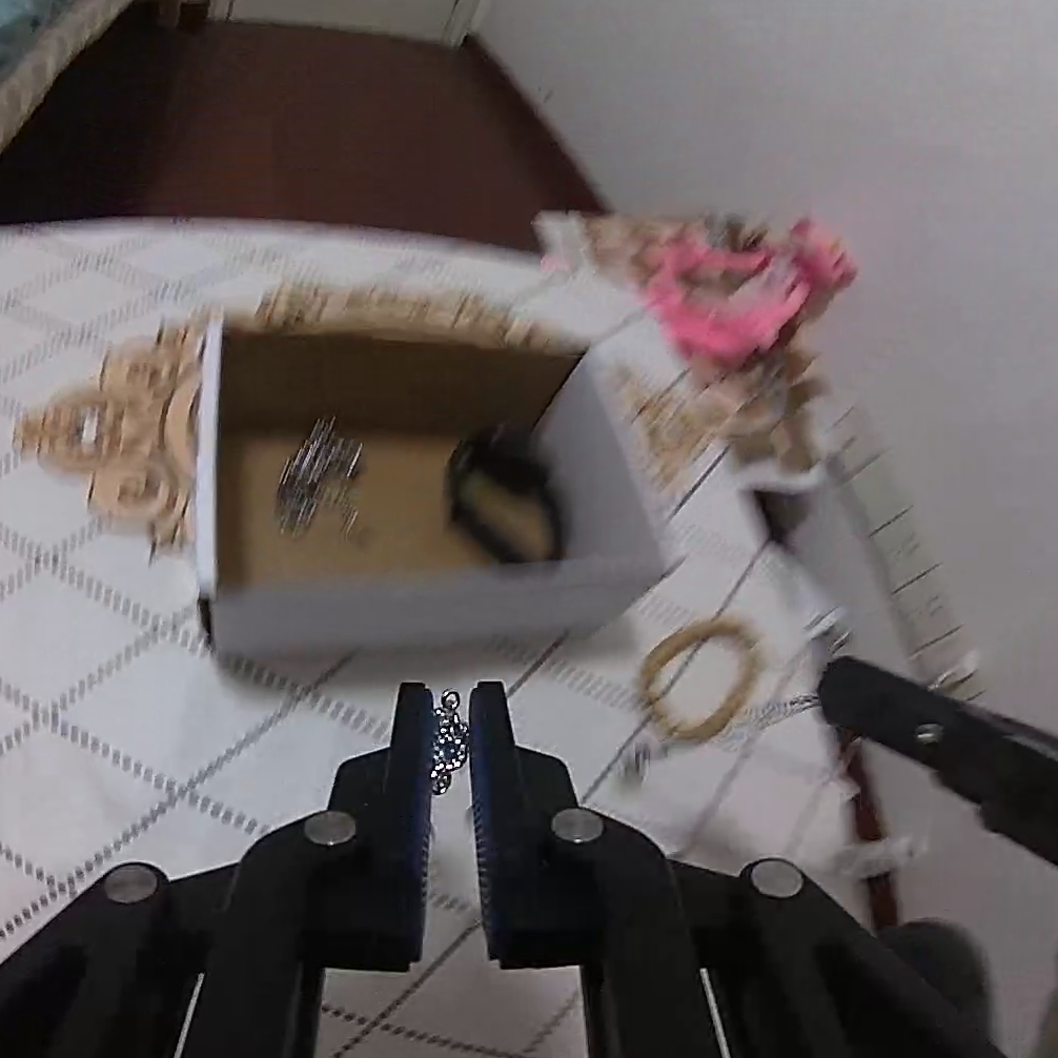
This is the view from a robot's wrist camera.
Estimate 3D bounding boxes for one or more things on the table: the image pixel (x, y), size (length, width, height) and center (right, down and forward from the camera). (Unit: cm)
open cardboard box: [403, 575]; [18.3, 13.0, 7.0]; [-4.5, -1.7, 26.8] cm

